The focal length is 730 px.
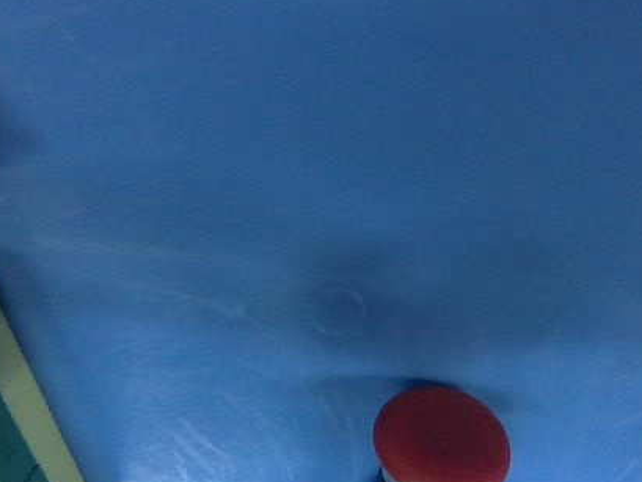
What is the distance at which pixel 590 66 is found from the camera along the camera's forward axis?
15.8 centimetres

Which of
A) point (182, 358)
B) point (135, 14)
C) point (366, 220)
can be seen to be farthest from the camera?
point (182, 358)

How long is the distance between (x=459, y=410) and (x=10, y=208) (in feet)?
0.418

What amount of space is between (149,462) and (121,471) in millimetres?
11

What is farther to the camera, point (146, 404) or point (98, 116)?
point (146, 404)

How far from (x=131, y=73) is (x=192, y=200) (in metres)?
0.033

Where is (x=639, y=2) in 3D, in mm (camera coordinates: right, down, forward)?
(67, -51, 149)

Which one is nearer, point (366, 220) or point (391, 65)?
point (391, 65)

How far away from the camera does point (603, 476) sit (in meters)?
0.224

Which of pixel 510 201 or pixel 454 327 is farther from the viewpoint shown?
pixel 454 327

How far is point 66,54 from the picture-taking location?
0.551ft

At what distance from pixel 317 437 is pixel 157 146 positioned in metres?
0.102

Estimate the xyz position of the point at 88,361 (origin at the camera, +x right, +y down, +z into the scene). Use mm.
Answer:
(-67, 35, 216)

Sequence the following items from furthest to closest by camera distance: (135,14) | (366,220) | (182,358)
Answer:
1. (182,358)
2. (366,220)
3. (135,14)

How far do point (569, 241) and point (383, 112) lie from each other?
2.30 inches

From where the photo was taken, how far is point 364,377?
0.210m

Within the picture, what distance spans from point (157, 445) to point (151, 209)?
0.085 m

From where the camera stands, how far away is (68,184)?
18.6 centimetres

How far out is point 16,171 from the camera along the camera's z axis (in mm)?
185

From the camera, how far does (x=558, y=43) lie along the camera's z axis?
156 mm

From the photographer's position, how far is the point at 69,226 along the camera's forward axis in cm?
19.2

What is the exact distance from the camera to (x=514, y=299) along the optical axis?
0.629 feet

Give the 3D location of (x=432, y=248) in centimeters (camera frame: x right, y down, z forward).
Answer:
(2.9, 0.2, 18.6)
